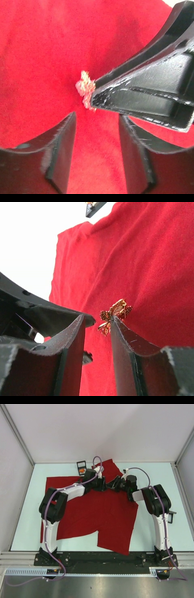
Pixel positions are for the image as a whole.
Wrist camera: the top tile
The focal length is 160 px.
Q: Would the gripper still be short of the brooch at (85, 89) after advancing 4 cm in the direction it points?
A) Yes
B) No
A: B
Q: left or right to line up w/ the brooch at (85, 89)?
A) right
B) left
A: B
